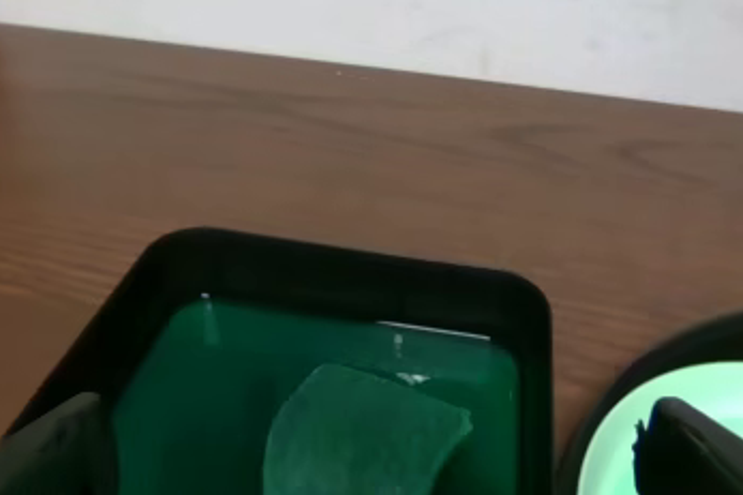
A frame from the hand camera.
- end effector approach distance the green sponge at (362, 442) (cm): 12
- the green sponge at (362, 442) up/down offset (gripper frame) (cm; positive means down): 12
